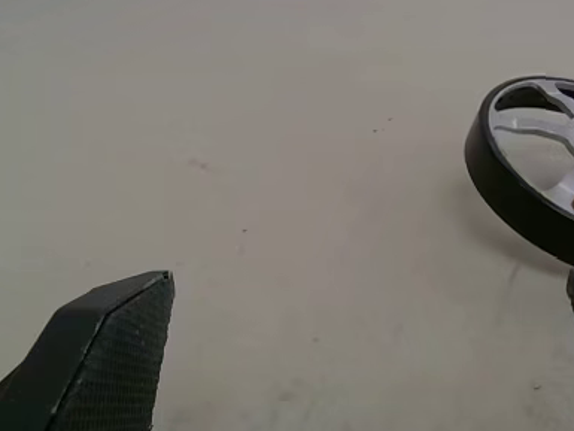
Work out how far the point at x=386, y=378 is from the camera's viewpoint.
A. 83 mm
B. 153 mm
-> B
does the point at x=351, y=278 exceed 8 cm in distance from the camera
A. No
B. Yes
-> B
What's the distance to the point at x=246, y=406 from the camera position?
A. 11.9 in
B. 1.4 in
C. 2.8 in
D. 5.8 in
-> D
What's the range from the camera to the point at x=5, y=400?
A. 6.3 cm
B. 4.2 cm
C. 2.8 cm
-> A
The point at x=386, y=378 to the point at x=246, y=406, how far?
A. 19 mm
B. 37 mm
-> B
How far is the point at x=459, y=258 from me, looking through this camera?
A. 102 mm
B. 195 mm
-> B
